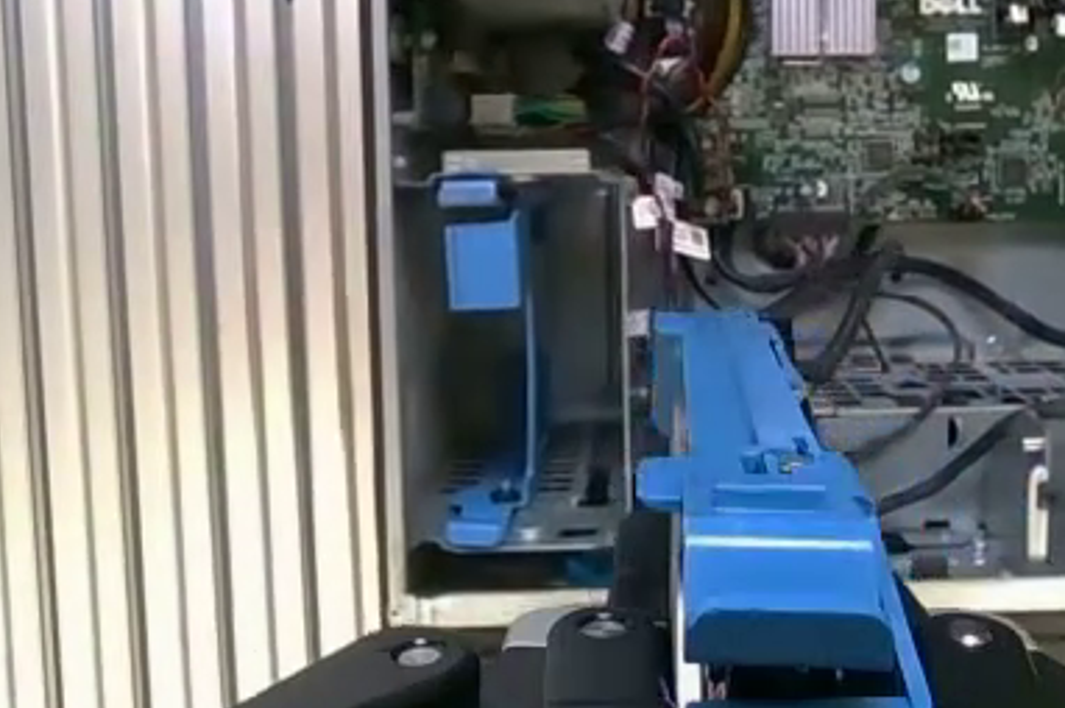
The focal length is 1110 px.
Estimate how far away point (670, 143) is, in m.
0.44
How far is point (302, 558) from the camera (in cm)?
51.9
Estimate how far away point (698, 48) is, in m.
0.42
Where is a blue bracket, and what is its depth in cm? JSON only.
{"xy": [790, 595], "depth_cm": 10.8}
